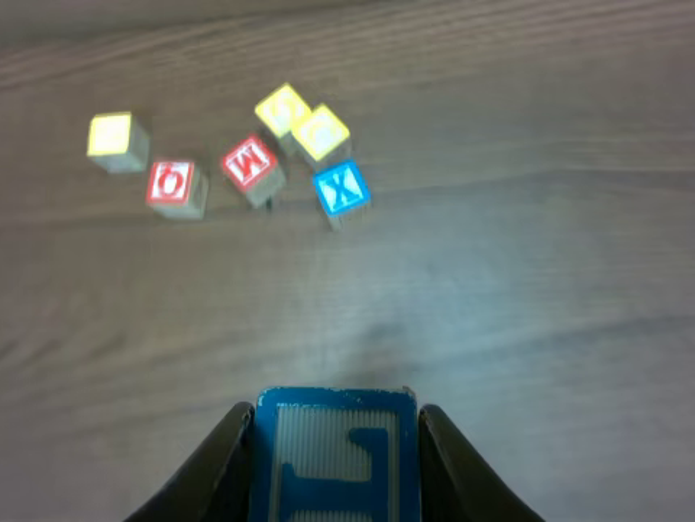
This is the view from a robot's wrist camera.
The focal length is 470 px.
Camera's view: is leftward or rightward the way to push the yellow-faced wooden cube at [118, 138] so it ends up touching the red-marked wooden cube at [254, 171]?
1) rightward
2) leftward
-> 1
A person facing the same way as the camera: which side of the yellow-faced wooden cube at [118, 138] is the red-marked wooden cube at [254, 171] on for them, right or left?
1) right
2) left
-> 1
